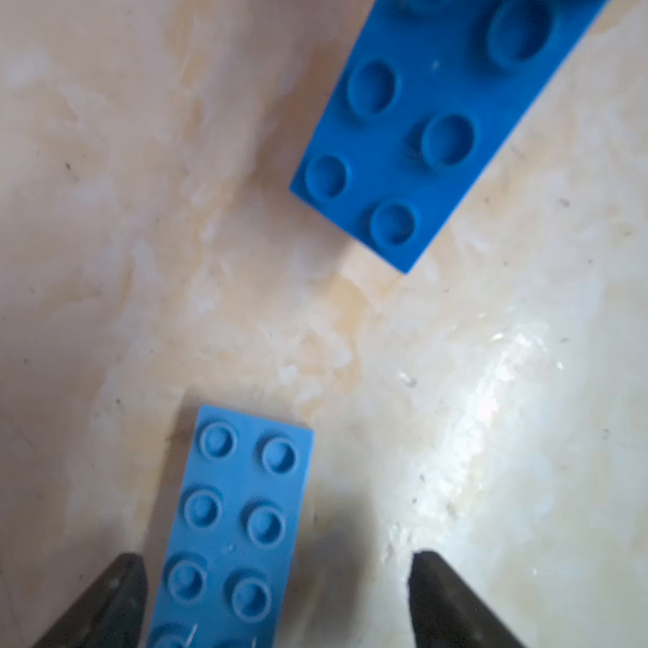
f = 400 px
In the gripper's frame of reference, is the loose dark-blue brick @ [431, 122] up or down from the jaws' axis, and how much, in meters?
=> up: 0.090m
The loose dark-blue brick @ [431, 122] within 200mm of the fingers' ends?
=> yes
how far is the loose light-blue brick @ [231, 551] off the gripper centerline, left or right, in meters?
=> left: 0.011m
